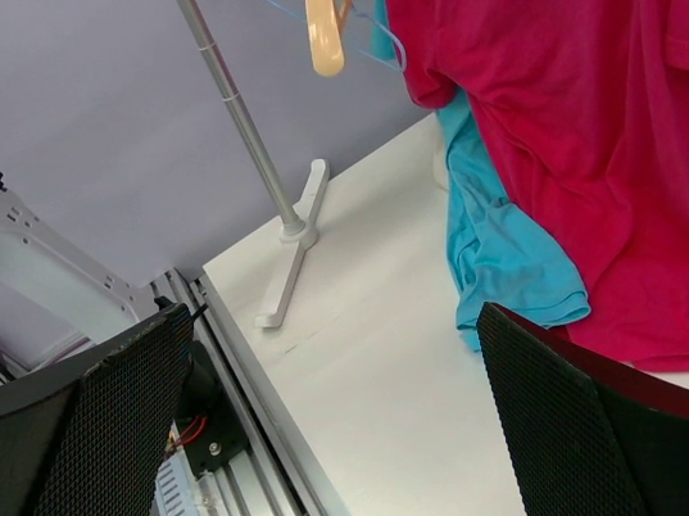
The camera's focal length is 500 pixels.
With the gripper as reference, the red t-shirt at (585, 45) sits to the right.
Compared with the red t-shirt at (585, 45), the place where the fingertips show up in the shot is lower.
